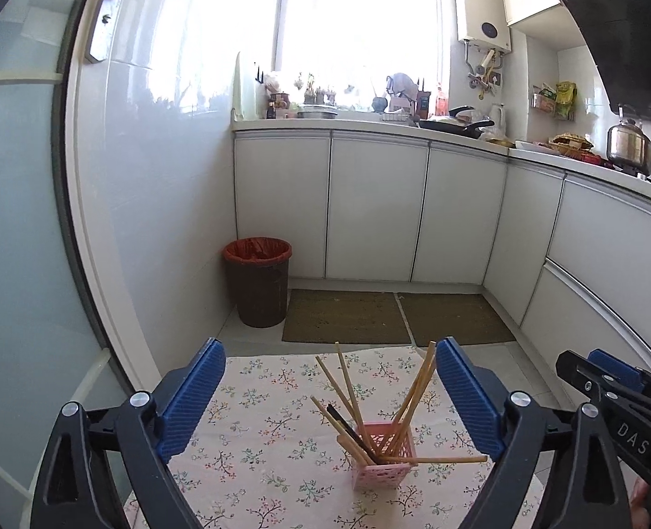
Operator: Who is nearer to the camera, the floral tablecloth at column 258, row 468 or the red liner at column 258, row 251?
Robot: floral tablecloth
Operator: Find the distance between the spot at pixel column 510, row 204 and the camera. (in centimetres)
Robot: 104.2
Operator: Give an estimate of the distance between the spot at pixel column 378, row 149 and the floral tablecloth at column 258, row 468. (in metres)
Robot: 1.097
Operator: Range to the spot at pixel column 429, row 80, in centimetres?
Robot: 142.0
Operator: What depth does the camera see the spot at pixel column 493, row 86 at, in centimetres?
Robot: 129.1
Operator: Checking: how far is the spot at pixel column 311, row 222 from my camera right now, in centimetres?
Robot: 118.8
